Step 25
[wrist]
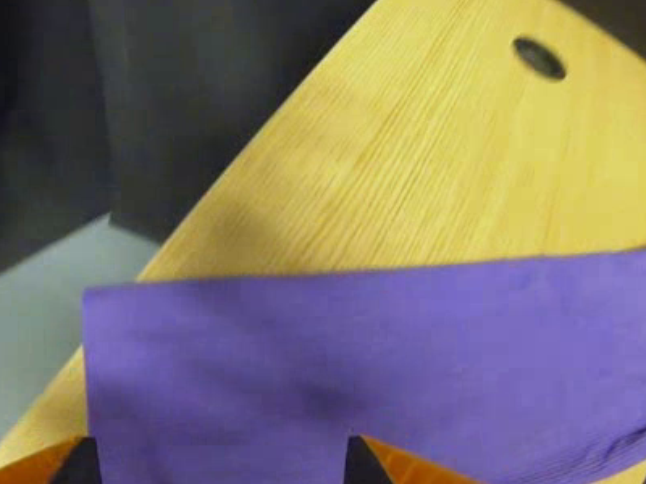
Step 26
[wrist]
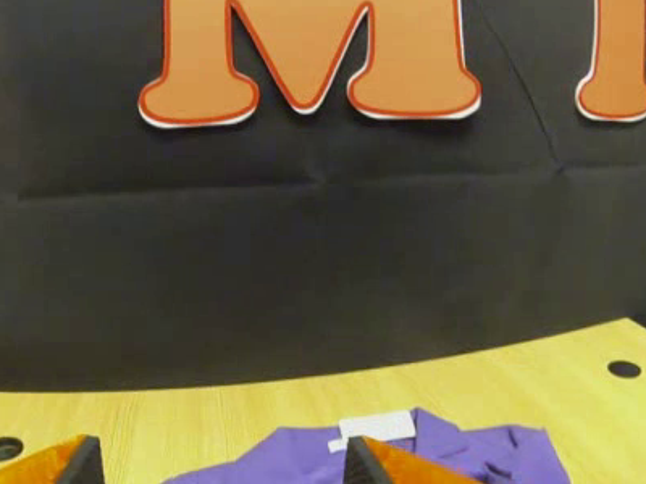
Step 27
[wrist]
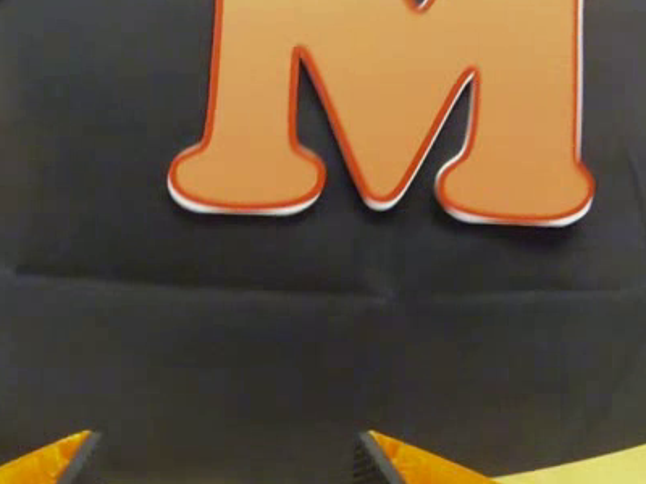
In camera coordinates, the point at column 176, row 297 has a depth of 44.5 centimeters.
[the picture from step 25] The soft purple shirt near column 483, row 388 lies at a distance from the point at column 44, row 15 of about 66.2 centimeters.
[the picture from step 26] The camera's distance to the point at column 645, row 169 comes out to 68.3 centimeters.
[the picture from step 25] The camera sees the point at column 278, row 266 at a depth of 23.4 centimeters.
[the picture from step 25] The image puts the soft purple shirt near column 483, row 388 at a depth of 23.7 centimeters.
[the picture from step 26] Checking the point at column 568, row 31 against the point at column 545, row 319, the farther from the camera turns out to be the point at column 545, row 319.
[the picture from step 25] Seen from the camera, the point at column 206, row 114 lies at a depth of 72.0 centimeters.
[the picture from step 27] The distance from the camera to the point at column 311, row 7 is 37.0 centimeters.
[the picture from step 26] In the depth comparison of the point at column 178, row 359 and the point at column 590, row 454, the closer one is the point at column 590, row 454.
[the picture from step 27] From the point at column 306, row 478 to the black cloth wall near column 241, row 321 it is 24.5 centimeters.
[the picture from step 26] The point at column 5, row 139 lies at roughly 49.3 centimeters from the camera.
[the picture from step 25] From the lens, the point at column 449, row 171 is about 29.1 centimeters away.
